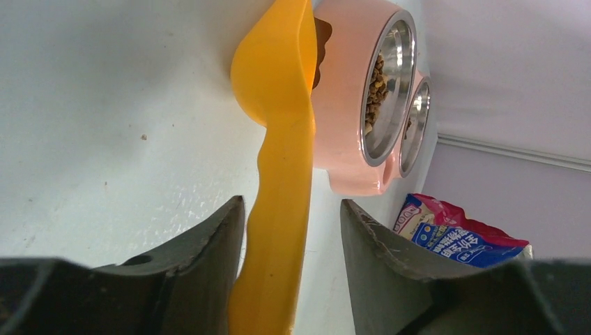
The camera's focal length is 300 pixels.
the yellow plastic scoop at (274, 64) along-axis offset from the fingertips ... 4.5 cm.
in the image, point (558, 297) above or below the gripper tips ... Below.
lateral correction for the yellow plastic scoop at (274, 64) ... 0.8 cm left.
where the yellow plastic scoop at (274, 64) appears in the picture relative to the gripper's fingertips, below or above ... Above.
